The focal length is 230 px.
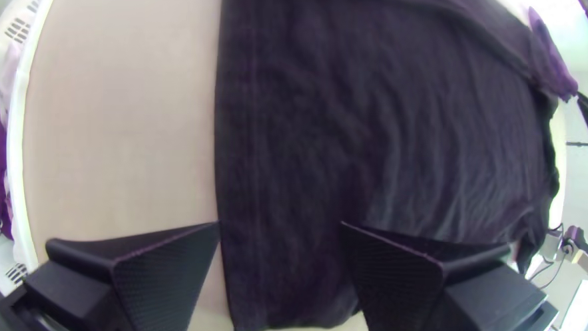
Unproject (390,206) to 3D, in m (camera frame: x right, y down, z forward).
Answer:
(0.078, 0.033, 0.171)

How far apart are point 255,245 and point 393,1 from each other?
0.249 m

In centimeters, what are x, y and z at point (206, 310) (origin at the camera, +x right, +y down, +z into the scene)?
(-6.9, 11.7, 14.9)

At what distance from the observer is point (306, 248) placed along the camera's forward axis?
160 mm

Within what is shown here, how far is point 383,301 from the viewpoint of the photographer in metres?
0.070

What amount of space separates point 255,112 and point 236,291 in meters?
0.133

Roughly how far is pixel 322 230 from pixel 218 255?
78mm

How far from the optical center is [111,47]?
125 mm

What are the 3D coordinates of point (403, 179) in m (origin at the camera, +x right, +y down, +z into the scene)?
(0.090, 0.011, 0.172)

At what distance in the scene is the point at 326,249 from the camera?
16.3 centimetres

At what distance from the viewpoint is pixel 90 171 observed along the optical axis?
5.04 inches

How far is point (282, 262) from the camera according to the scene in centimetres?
15.8

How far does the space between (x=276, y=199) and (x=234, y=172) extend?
0.034 meters

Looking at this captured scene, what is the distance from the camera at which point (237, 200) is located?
0.150m

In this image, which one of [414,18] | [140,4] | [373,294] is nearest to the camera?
[373,294]

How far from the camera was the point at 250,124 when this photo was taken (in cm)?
14.9

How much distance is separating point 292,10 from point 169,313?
200 mm

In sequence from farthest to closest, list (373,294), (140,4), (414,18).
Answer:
(414,18)
(140,4)
(373,294)

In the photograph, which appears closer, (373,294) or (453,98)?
(373,294)

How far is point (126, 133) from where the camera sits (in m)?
0.133

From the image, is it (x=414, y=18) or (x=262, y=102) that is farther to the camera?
(x=414, y=18)

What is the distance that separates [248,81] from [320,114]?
0.180ft

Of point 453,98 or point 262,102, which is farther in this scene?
point 453,98
